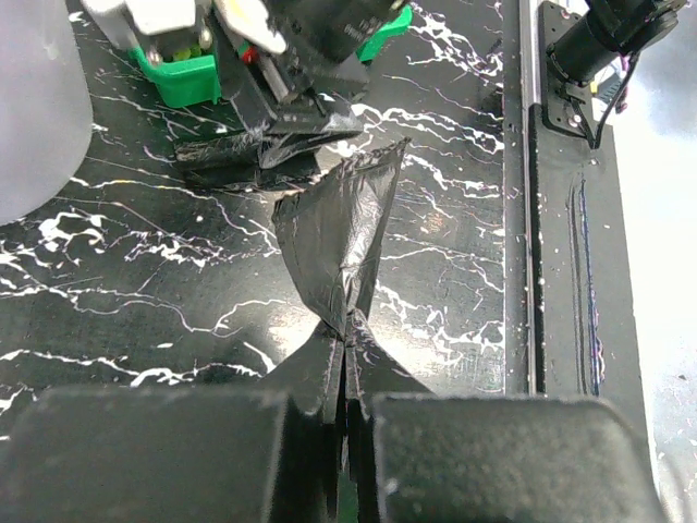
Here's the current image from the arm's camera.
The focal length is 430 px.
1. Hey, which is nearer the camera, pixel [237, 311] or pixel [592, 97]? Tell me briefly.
Pixel [237, 311] sits closer.
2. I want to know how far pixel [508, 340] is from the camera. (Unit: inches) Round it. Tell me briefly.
It's roughly 16 in from the lens.
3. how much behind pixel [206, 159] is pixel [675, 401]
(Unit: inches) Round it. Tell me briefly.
Roughly 3 in farther from the camera.
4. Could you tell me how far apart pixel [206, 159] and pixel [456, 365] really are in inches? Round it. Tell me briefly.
Approximately 11 in.
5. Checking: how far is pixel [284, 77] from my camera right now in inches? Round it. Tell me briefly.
Around 7 in.
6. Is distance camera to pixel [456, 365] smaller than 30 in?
yes
